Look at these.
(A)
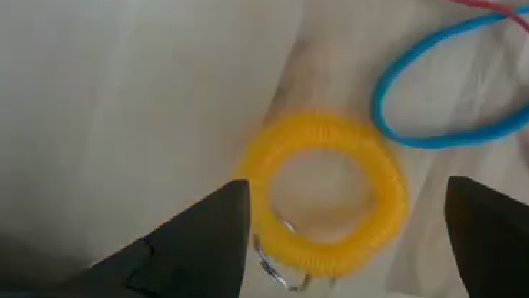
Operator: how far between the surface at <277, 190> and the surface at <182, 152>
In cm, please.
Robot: 3.0
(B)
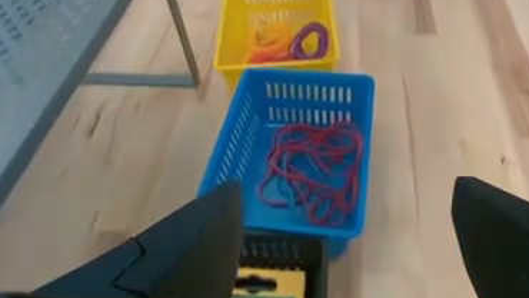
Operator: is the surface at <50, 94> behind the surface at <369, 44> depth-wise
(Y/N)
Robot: N
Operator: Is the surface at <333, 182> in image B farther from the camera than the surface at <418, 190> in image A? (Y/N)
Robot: Y
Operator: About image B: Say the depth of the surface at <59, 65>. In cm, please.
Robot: 27.7
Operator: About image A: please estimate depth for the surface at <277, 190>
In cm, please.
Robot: 13.9
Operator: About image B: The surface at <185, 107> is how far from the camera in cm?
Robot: 46.9
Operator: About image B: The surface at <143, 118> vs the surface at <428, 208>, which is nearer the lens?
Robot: surface at <428, 208>
